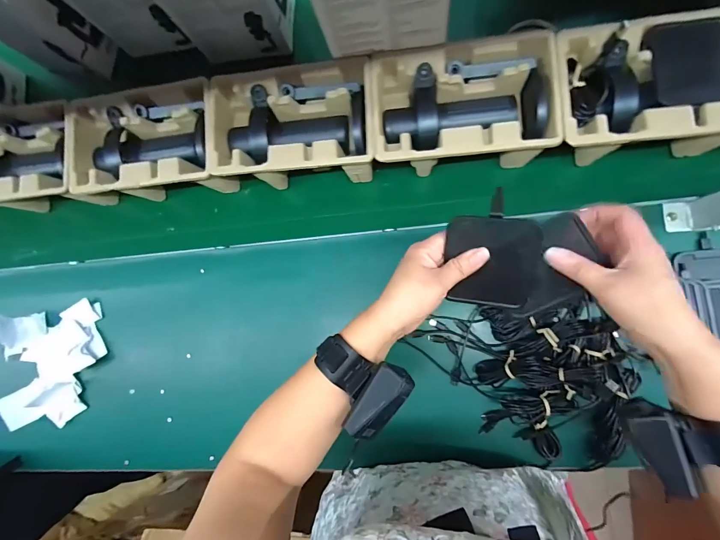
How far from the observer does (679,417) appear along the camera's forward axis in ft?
0.85

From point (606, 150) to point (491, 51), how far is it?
0.20 m

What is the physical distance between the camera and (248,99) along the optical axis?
1.597ft

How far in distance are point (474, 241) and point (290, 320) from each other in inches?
16.26

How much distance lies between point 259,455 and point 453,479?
20.8 cm

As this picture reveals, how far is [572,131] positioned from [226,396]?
0.64m

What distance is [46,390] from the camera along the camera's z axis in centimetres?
56.3

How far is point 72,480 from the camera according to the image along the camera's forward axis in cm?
72.6

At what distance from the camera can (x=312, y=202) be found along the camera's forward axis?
606mm

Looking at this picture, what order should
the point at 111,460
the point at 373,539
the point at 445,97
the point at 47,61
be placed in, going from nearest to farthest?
the point at 373,539 < the point at 445,97 < the point at 111,460 < the point at 47,61

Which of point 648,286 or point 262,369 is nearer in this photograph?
point 648,286

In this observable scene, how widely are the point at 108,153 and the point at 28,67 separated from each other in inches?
15.85

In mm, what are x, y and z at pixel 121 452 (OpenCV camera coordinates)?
(-392, 301, 565)

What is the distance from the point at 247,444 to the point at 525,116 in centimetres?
50.4

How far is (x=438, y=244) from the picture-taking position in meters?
0.32

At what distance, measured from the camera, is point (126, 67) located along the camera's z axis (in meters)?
0.65

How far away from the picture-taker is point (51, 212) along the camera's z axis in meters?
0.64

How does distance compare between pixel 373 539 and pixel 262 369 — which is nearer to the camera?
pixel 373 539

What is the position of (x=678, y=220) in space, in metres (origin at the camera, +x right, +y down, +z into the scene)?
(0.435, -0.068, 0.469)

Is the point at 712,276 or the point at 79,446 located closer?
the point at 712,276

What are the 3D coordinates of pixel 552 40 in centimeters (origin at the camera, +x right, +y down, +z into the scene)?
(23.3, -27.8, 41.6)

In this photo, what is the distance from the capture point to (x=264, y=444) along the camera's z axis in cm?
30.6

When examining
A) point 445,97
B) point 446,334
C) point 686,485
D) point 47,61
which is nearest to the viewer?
point 686,485
